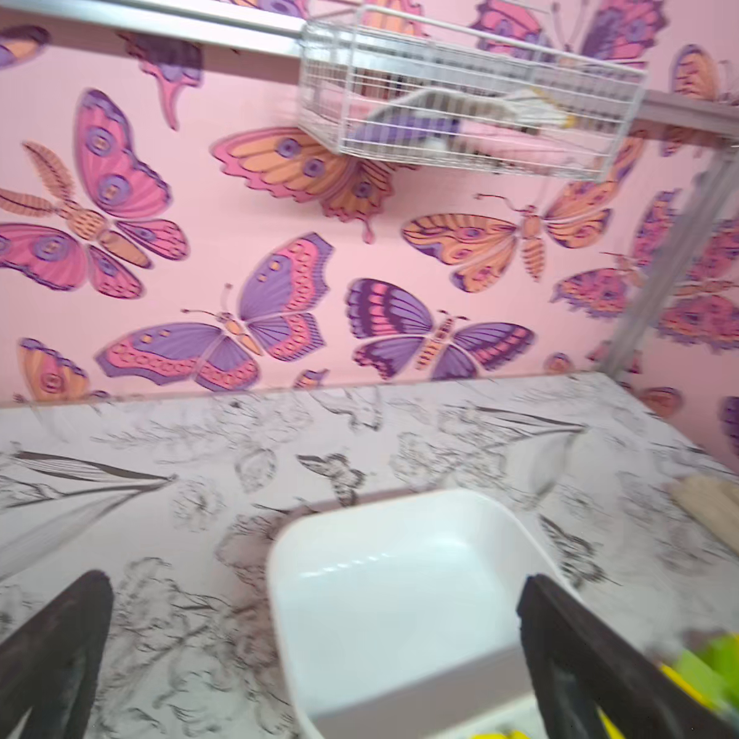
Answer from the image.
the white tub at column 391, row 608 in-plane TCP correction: 0.067 metres right, then 0.265 metres down
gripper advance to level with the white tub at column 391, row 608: 0.177 metres
